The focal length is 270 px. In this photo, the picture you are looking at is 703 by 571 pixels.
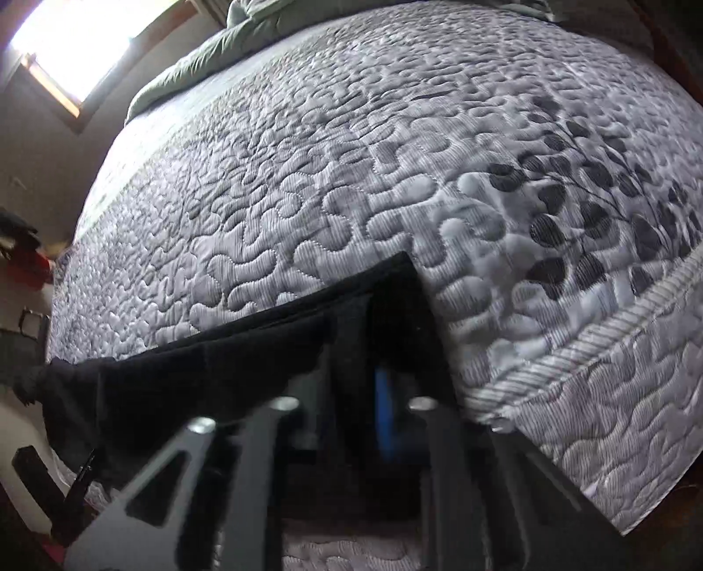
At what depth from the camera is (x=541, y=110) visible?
13.4cm

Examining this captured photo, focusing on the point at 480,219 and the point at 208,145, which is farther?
the point at 208,145

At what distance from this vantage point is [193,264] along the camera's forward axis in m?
0.187

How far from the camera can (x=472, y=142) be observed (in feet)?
0.463

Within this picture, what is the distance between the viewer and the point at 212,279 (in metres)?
0.172

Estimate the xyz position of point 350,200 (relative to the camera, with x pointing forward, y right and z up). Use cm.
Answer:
(15.4, -0.2, 5.3)

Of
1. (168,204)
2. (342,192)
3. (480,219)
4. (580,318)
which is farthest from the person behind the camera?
(168,204)

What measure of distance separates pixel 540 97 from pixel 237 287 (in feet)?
0.904

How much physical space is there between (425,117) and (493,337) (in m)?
0.155

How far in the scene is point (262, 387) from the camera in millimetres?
137

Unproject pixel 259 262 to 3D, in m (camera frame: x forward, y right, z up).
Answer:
(0.161, -0.059, 0.017)

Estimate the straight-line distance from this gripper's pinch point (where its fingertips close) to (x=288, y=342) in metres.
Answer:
0.038

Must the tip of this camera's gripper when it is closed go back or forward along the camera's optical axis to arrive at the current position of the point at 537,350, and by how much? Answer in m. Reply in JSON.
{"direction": "back", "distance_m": 0.029}

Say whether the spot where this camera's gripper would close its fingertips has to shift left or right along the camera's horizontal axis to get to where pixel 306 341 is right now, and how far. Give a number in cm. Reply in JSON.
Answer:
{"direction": "left", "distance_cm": 2.6}

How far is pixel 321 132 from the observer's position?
0.192 m

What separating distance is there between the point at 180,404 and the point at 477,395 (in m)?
0.188

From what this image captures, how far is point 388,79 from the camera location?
195mm

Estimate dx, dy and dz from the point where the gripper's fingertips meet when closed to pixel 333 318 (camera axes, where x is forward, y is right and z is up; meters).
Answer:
(0.002, -0.011, 0.023)

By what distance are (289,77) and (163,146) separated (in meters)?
0.379

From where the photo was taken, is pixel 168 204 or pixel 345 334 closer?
pixel 345 334

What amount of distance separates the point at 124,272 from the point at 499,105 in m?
0.423

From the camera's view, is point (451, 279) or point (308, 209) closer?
point (451, 279)

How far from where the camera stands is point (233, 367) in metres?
0.144

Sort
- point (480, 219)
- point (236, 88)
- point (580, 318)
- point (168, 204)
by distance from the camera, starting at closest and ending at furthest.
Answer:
1. point (580, 318)
2. point (480, 219)
3. point (168, 204)
4. point (236, 88)

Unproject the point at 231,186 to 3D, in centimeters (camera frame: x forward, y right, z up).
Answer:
(20.7, -10.7, 9.1)

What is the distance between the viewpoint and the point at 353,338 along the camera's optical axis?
4.84 inches

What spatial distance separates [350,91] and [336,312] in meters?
0.212
